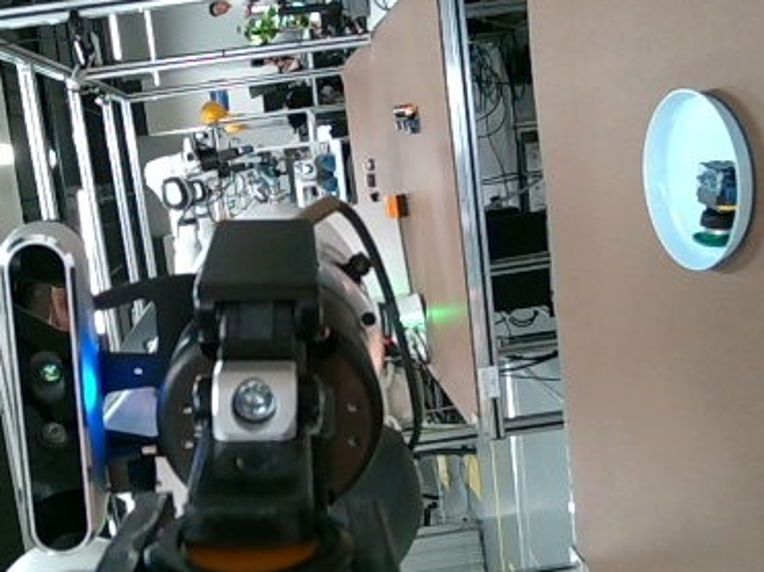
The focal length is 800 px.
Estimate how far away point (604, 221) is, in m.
1.078
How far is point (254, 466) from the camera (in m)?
0.136
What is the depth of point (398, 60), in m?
2.602
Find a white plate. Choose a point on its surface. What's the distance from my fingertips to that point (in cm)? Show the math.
Where the fingertips would meet: at (263, 544), depth ≈ 16.4 cm
White plate: at (692, 128), depth ≈ 79.0 cm
Ahead = object depth - fingertip depth = 79.0 - 16.4 = 62.6 cm
Right of the fingertips ≈ 38.6 cm
Down from the fingertips ≈ -18.5 cm
Straight-line distance = √(ahead² + right² + down²) = √(62.6² + 38.6² + (-18.5)²) = 75.8 cm
